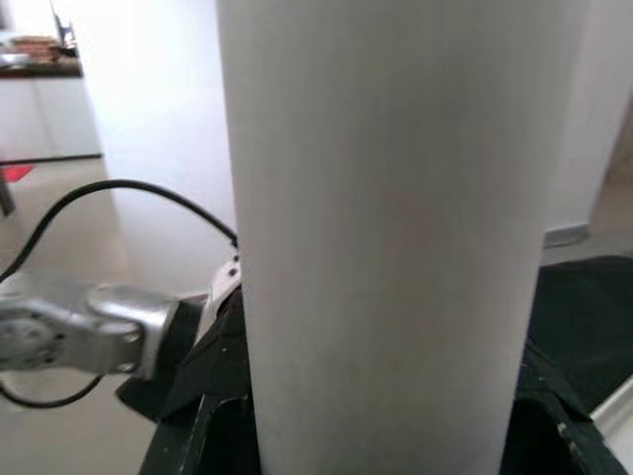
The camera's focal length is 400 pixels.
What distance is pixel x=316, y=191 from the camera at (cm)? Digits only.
4.9
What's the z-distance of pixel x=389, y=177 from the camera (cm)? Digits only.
4.7
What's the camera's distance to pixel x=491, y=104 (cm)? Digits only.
4.5
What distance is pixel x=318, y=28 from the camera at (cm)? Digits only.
4.4
